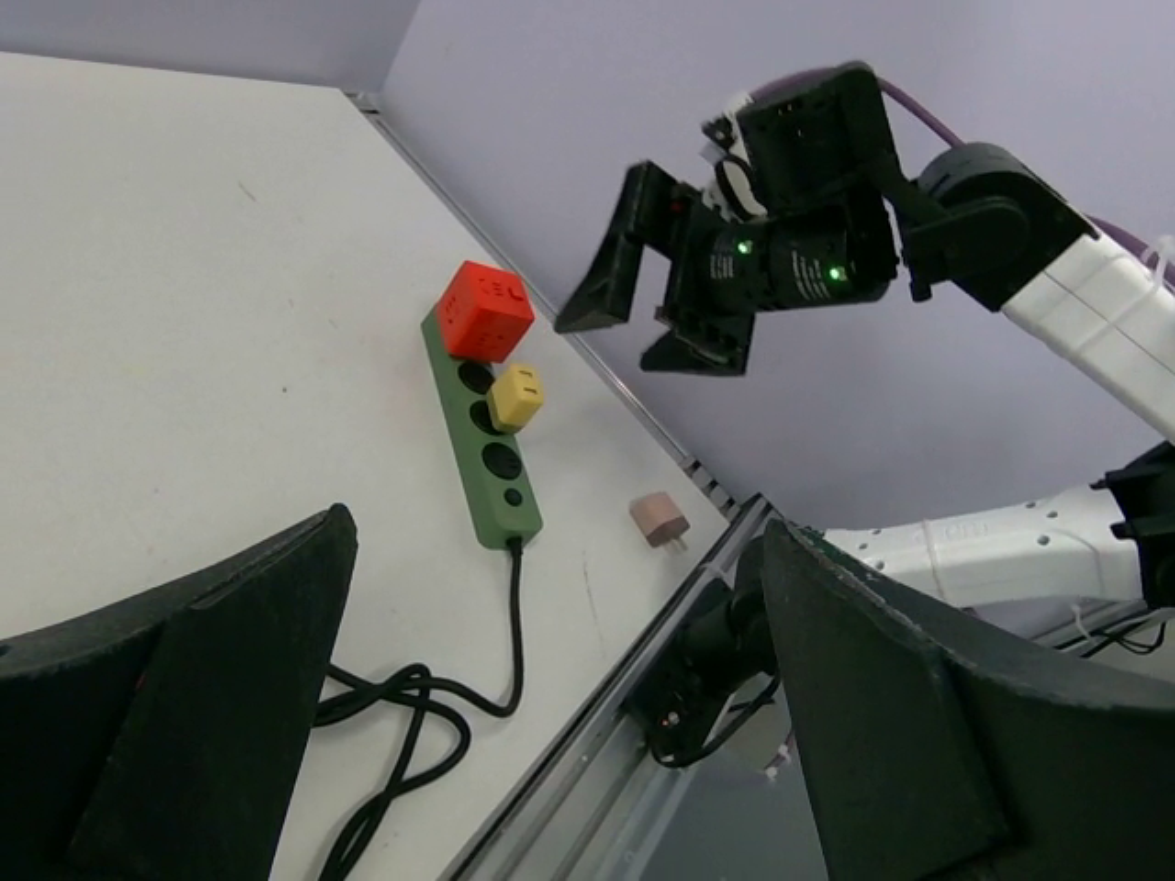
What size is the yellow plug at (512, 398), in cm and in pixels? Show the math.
Physical size: about 5.6 cm
Edges: (493, 424), (535, 370)
Size in pixels = sqrt((535 - 493)^2 + (424 - 370)^2) = 68 px
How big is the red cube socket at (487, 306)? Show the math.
Physical size: about 8.6 cm
Edges: (460, 357), (507, 272)
Size in pixels = sqrt((507 - 460)^2 + (357 - 272)^2) = 97 px
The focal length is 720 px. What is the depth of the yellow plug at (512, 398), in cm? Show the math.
Depth = focal length * physical size / size in pixels = 720 * 5.6 / 68 = 59.3 cm
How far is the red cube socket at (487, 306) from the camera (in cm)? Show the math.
Depth = focal length * physical size / size in pixels = 720 * 8.6 / 97 = 63.8 cm
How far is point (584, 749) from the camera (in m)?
0.500
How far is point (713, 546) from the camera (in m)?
0.745
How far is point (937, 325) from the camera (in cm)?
70.1
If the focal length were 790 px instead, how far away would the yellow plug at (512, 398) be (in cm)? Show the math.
Depth = focal length * physical size / size in pixels = 790 * 5.6 / 68 = 65.1 cm
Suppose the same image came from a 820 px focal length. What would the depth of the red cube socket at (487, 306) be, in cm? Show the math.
Depth = focal length * physical size / size in pixels = 820 * 8.6 / 97 = 72.7 cm
